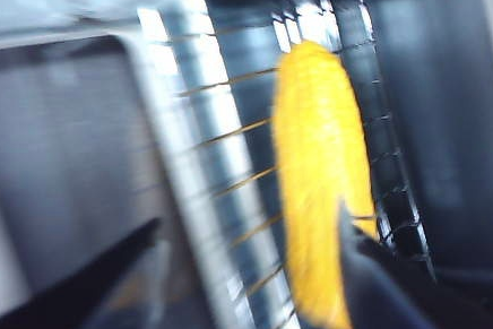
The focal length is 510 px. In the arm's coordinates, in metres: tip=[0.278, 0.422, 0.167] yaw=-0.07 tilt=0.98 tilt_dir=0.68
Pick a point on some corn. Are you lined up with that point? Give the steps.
Corn: pixel (321, 157)
Going straight down, the gripper lands at: (5, 238)
Error right in the picture ≈ 0.089 m
Error up in the picture ≈ 0.036 m
Picture right, in the arm's axes = (cos(yaw), sin(yaw)) = (cos(-0.07), sin(-0.07)) = (0.998, -0.070)
Picture up, in the arm's axes = (-sin(yaw), cos(yaw)) = (0.070, 0.998)
Move = error right × picture right + error up × picture up = 0.089 × (0.998, -0.070) + 0.036 × (0.070, 0.998) = (0.091, 0.030) m
Goal = tip + move = (0.278, 0.422) + (0.091, 0.030) = (0.369, 0.452) m
Length of the move = √(0.091² + 0.030²) = 0.096 m
Lined up (within 0.02 m)? 0.096 ≥ 0.02, so no
